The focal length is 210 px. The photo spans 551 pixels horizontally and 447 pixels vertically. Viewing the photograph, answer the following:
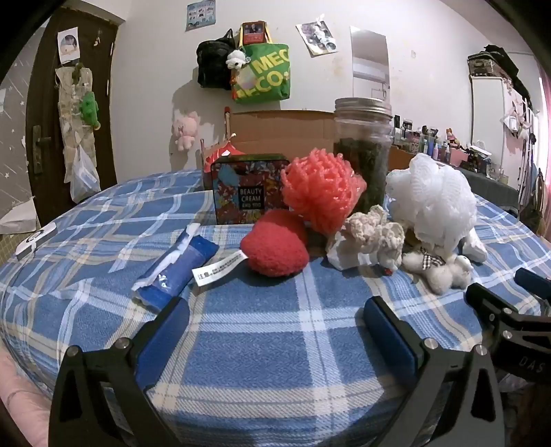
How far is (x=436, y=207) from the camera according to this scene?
0.12 meters

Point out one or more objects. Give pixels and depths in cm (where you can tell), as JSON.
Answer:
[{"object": "coral mesh puff", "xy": [321, 189]}, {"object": "red plush heart", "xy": [276, 246], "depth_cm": 12.6}, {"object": "small white bunny plush", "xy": [437, 268], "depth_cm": 11.8}, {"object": "blue packet", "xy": [176, 268], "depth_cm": 12.2}, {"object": "blue plaid cloth", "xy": [262, 344], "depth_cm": 9.1}, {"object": "white mesh puff", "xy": [432, 203]}]

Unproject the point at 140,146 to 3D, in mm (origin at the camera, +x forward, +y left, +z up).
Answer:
(1178, 967, 657)

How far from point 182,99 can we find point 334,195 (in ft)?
4.72

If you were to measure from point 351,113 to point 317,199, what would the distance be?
9.8 centimetres

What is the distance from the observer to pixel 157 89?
99.3cm

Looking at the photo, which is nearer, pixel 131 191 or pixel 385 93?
pixel 131 191

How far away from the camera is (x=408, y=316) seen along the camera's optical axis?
0.10 m

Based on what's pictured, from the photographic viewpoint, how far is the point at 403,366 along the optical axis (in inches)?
2.37

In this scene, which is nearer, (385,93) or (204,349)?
(204,349)

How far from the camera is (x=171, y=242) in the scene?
0.17 m

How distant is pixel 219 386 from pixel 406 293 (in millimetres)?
122

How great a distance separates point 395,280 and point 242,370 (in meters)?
0.11

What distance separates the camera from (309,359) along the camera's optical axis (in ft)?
0.27

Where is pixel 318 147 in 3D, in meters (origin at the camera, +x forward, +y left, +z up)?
(0.495, -0.108, 0.232)

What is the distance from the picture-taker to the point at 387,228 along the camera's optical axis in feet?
0.41

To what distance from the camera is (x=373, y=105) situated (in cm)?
14.0

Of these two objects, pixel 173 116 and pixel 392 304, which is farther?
pixel 173 116
